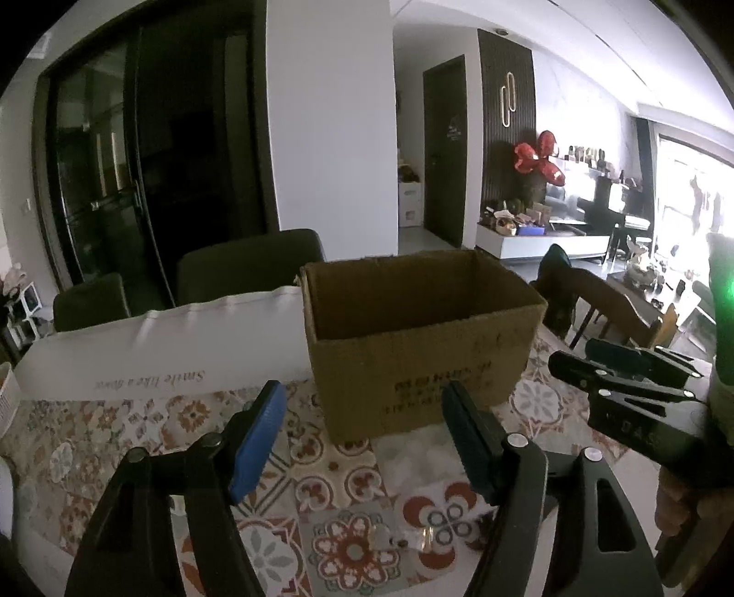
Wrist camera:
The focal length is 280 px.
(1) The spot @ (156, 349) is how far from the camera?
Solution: 437 mm.
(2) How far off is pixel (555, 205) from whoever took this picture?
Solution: 2318 mm.
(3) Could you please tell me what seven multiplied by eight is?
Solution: Fifty-six
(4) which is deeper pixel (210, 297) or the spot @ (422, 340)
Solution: Pixel (210, 297).
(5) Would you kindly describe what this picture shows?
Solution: A home interior is seen from behind dark gripper jaws, with an open brown box on a table with a decorative covering, chairs around it, and a bright living area in the background.
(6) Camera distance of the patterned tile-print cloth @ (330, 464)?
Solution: 268 mm.
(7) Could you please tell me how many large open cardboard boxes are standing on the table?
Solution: There is one large open cardboard box on the table.
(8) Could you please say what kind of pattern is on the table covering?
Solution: Floral and geometric tile-style pattern
